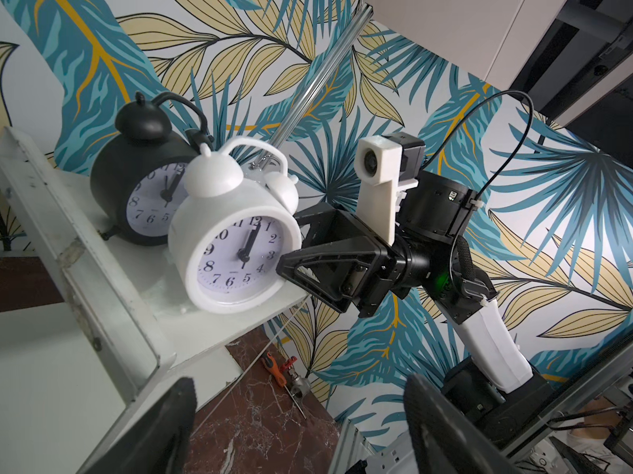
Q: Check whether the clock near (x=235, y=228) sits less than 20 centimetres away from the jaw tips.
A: Yes
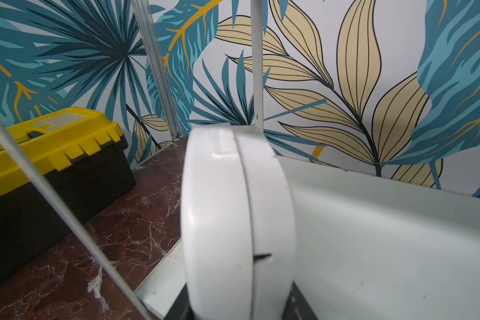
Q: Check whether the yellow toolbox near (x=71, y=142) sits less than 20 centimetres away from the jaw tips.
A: No
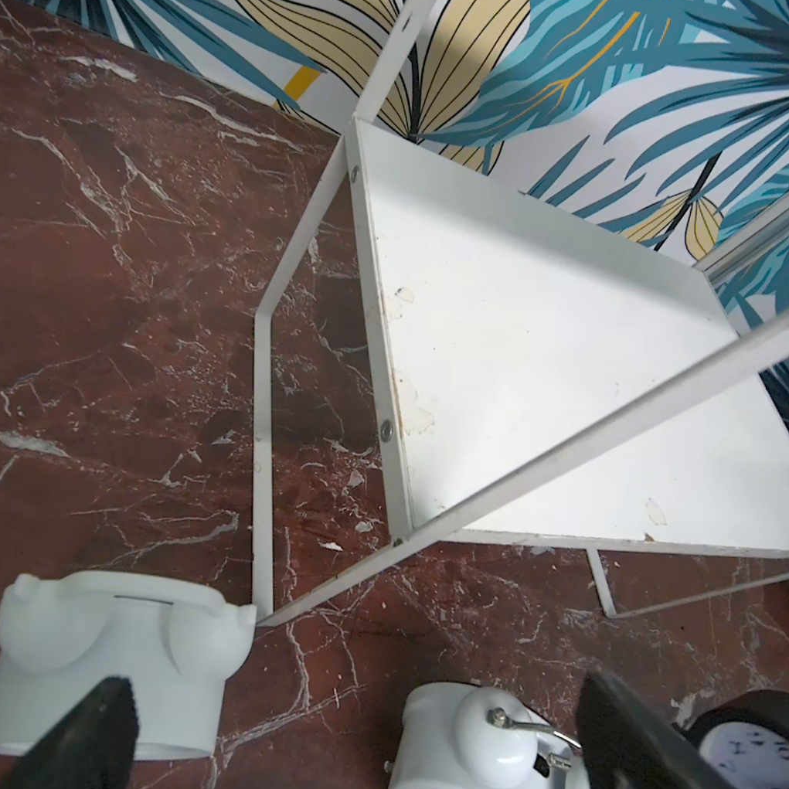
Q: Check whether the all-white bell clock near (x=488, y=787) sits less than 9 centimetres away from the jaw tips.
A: No
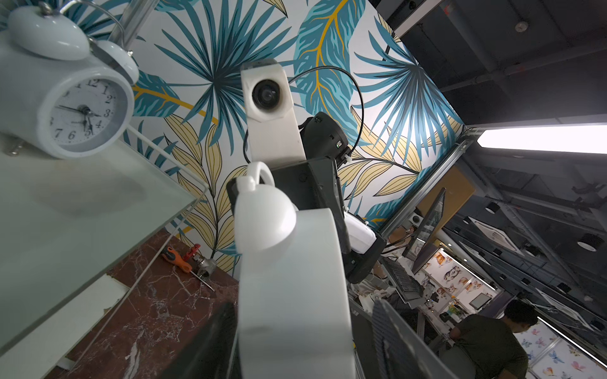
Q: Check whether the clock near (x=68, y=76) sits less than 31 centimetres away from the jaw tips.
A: Yes
